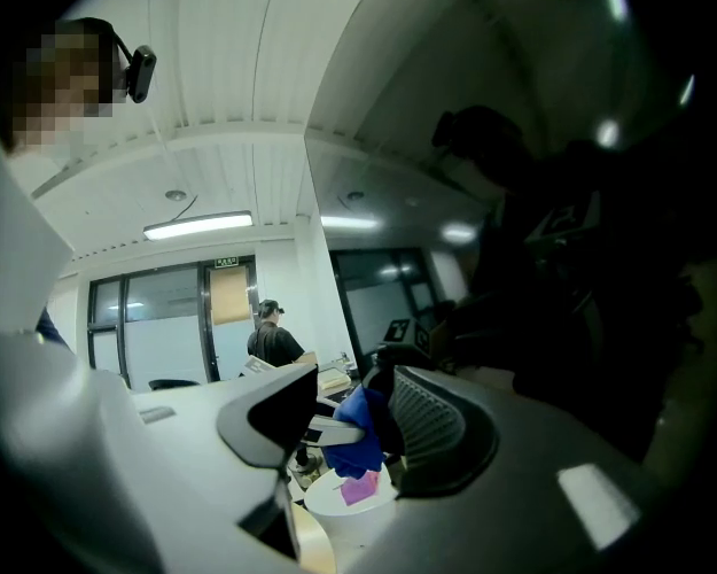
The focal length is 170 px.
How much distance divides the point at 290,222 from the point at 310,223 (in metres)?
0.370

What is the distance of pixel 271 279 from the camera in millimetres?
2344

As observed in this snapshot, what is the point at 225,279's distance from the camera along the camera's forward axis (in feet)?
7.577

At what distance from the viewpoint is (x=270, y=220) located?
2.303 metres

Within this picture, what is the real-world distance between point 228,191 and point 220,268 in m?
1.298

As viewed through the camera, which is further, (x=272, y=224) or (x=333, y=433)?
(x=272, y=224)

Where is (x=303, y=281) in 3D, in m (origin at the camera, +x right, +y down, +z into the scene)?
(-0.791, -0.073, 2.424)

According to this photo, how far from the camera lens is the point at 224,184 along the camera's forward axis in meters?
1.426

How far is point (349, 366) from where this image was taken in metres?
1.307

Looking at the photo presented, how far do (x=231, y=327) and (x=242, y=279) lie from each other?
0.754 meters

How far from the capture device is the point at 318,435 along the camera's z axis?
168mm

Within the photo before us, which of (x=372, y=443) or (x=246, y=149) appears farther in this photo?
(x=246, y=149)

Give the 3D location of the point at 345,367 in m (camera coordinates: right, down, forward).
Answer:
(-0.103, 0.658, 1.335)

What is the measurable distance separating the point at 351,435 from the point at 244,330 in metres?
2.721

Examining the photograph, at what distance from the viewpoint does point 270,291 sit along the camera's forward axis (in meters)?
2.301

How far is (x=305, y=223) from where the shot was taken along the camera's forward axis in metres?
2.471

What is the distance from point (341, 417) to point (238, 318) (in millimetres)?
2743

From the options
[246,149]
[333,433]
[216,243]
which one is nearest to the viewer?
[333,433]

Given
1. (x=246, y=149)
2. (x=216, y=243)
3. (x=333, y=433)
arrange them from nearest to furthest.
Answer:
(x=333, y=433) → (x=246, y=149) → (x=216, y=243)

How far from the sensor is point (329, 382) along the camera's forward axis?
1138 millimetres

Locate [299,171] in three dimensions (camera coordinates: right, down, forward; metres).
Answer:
(-0.645, -1.266, 1.642)

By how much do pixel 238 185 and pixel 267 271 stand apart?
122.2 cm

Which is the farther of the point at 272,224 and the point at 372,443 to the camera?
the point at 272,224
